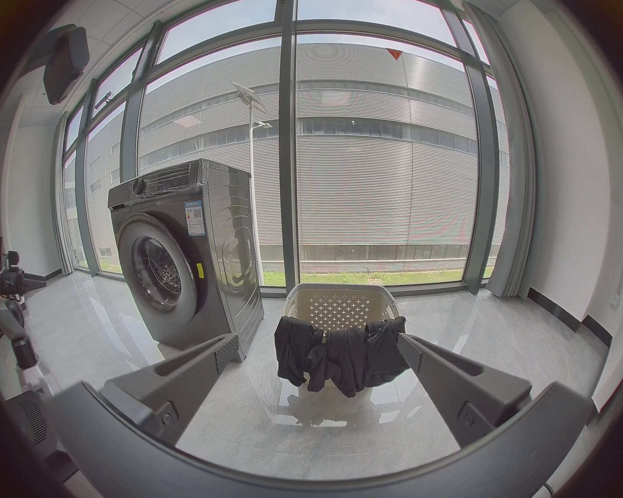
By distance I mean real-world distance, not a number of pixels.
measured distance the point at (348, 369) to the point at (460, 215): 1331 millimetres
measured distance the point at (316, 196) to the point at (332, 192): 100 millimetres
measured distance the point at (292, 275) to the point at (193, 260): 626 millimetres
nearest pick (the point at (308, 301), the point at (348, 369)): the point at (348, 369)
